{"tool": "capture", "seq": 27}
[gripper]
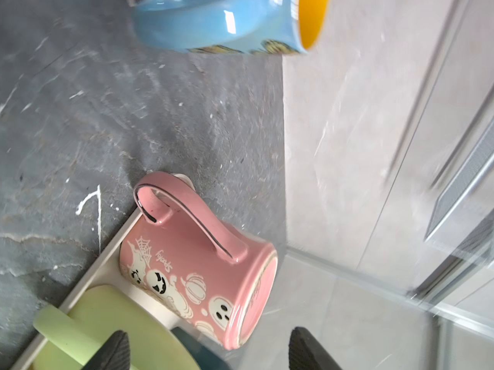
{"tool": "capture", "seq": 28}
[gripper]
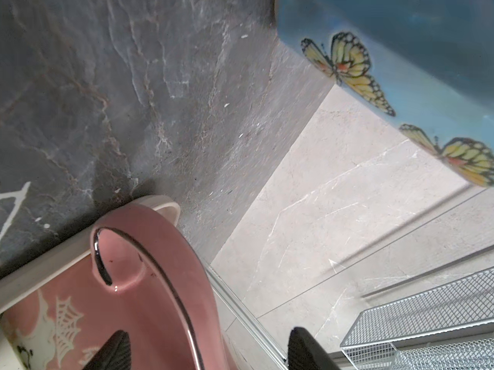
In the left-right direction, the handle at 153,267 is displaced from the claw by 2 centimetres left.
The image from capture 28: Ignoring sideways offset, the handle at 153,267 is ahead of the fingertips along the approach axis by 1 centimetre.
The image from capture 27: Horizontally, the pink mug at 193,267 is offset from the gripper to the left.
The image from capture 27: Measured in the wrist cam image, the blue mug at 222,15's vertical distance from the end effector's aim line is 11 centimetres up.
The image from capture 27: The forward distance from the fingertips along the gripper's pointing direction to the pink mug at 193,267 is 9 centimetres.
